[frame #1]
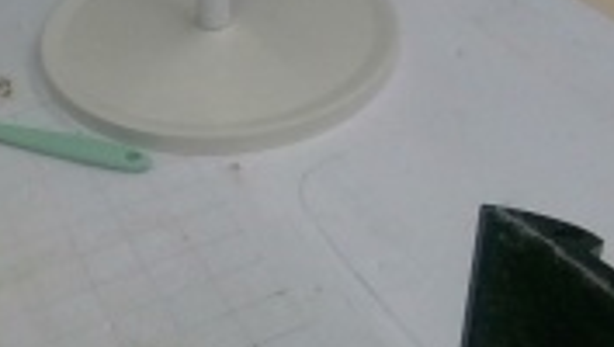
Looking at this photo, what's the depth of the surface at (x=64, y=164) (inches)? around 14.7 inches
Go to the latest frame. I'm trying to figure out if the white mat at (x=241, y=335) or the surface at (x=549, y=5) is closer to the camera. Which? the white mat at (x=241, y=335)
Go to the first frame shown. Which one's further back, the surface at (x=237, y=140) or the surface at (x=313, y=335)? the surface at (x=237, y=140)
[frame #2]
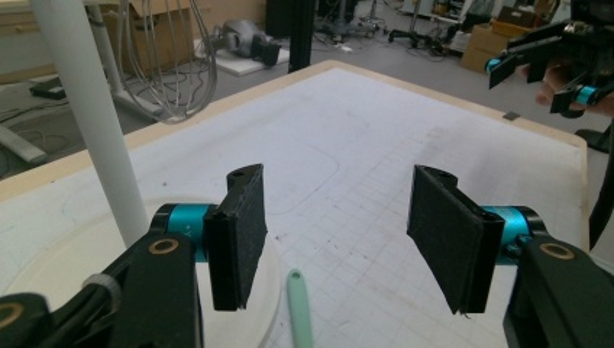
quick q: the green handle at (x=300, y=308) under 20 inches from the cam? yes
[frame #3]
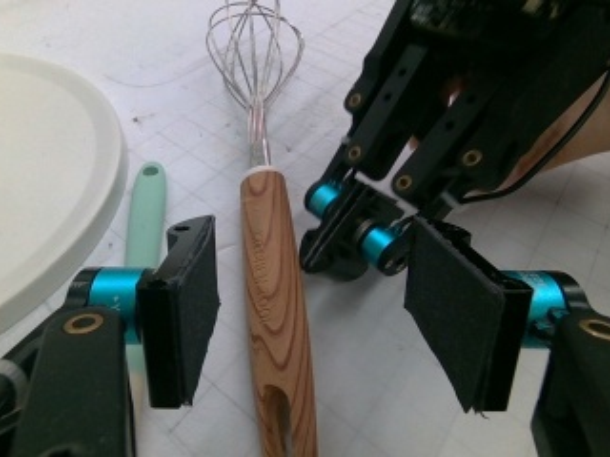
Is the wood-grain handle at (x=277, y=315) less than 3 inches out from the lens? no
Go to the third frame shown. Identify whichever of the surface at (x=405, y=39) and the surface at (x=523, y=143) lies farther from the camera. the surface at (x=405, y=39)
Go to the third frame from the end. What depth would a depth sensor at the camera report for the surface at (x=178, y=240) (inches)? around 13.3 inches
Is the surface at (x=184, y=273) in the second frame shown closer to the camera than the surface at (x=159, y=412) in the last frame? yes
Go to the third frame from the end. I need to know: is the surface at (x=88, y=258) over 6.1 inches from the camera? yes
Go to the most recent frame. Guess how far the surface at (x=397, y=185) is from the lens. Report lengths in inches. around 5.7 inches
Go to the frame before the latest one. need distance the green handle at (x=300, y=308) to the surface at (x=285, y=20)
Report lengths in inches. around 132.6 inches
